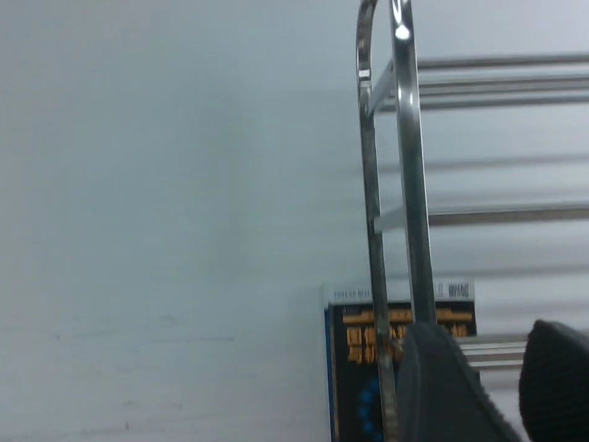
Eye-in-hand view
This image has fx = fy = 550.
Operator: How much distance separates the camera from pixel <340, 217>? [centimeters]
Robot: about 77.6 cm
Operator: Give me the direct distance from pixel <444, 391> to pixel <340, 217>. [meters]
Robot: about 0.687 m
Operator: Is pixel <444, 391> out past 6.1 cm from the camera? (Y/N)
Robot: Y
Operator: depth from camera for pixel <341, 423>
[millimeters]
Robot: about 713 mm
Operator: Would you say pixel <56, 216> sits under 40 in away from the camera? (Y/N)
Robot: Y
